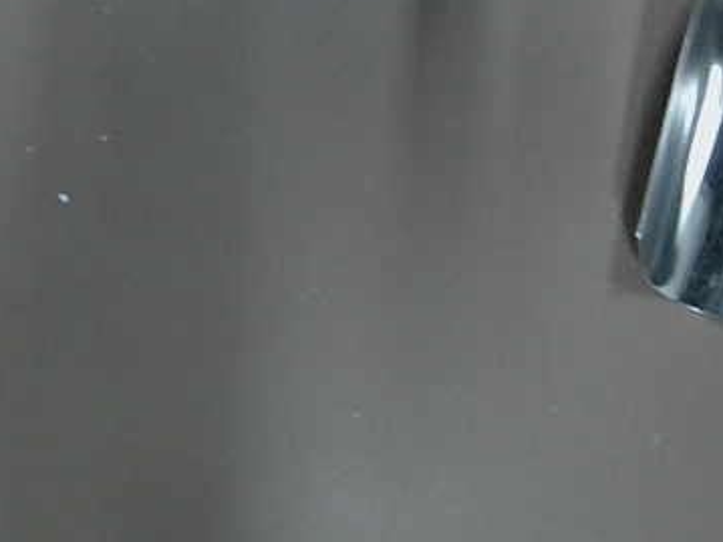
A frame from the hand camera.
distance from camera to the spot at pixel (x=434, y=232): 12.2 inches
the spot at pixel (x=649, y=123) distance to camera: 12.2 inches
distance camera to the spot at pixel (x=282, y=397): 12.2 inches
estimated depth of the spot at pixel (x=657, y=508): 12.6 inches
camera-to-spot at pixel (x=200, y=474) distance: 12.2 inches
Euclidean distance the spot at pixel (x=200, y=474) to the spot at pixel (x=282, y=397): 1.4 inches
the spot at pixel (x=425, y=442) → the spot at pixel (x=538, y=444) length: 1.5 inches
